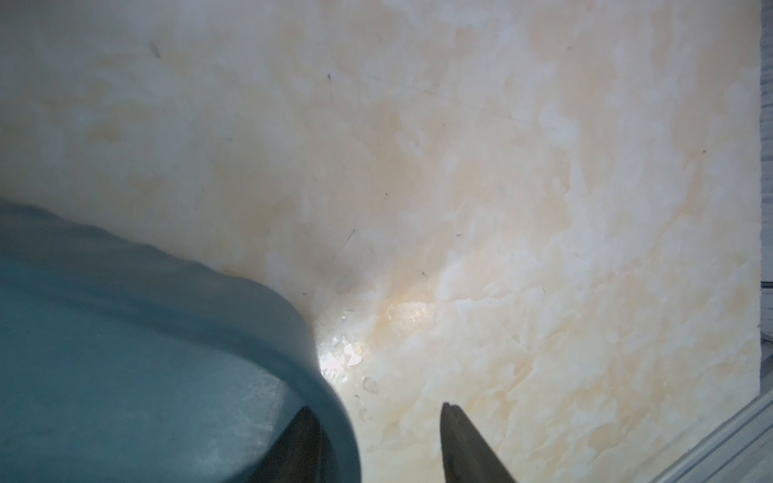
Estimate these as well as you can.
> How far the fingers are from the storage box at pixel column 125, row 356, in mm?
Roughly 106 mm
